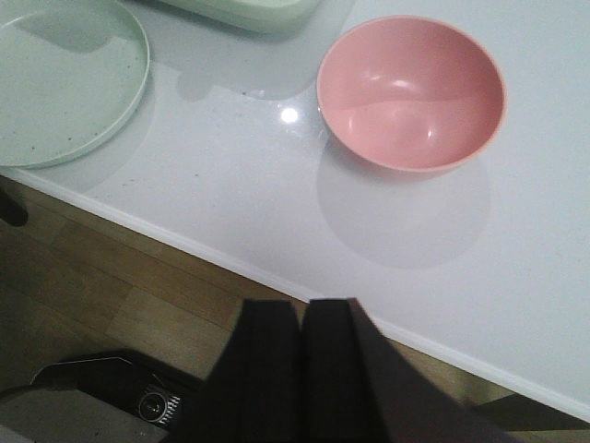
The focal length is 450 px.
A string stretched from the point at column 53, row 149 to the wooden floor at column 121, row 305 would measure 34.0 inches.
Relative to the camera, the point at column 289, row 135 sits at a depth of 15.1 inches.
The distance from the camera to the wooden floor at column 121, row 305 comes out to 45.2 inches.
Between the point at column 53, row 149 and the point at column 541, row 382, the one that lies farther from the camera is the point at column 53, row 149.
The point at column 226, row 131 is at a depth of 15.1 inches.
From the point at column 494, row 188 to the point at column 137, row 292 it is 39.2 inches.
In the real scene, the point at column 226, row 131 and the point at column 289, row 135 are separated by 2.1 inches, point to point.
